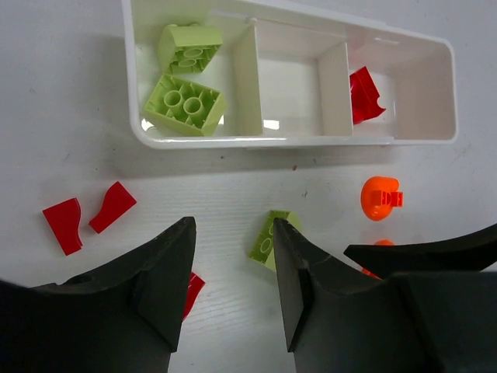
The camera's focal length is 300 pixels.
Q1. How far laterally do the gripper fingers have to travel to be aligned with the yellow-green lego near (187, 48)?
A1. left by 33 mm

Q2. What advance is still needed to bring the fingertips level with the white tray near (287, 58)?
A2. about 179 mm

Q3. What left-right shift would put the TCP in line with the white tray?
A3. right by 40 mm

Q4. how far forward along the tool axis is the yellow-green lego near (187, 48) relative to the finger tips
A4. about 108 mm

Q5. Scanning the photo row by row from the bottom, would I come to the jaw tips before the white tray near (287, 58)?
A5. yes

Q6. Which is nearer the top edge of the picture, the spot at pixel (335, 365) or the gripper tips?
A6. the gripper tips

